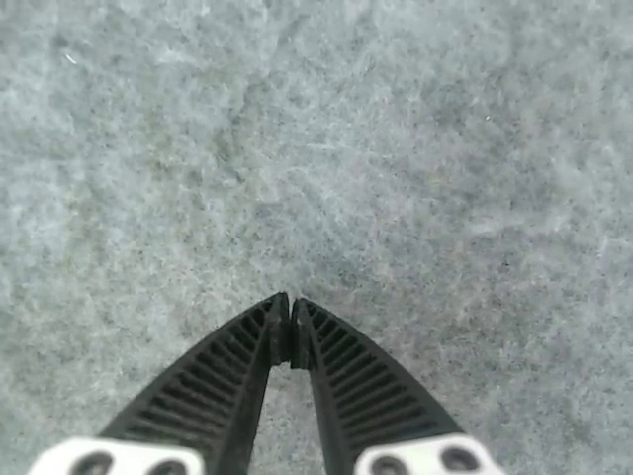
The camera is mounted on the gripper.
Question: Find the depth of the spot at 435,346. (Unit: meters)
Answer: 0.155 m

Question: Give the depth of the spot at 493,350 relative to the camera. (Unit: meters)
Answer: 0.158 m

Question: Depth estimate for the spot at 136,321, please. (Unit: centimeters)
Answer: 13.8 cm

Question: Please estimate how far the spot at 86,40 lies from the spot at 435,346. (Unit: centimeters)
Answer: 14.9 cm

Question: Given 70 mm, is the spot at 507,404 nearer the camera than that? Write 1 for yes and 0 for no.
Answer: 0

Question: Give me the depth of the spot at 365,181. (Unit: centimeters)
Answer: 15.1 cm

